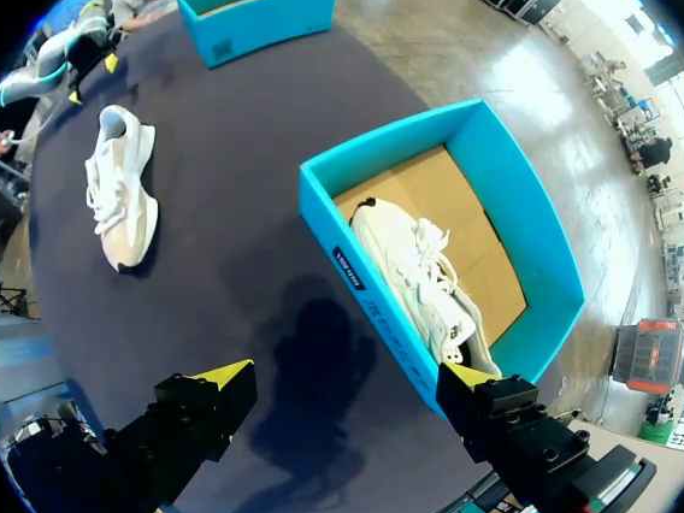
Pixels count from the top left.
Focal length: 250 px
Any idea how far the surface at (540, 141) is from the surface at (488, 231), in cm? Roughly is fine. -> Around 217 cm, point to point.
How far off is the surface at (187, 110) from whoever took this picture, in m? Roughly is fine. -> About 0.36 m from the camera.
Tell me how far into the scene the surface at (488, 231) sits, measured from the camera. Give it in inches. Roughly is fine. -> Approximately 16 in.
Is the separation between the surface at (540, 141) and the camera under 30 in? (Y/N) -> N
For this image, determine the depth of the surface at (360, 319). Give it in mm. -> Depth: 352 mm.
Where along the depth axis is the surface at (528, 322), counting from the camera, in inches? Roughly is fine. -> It's about 14 in away.
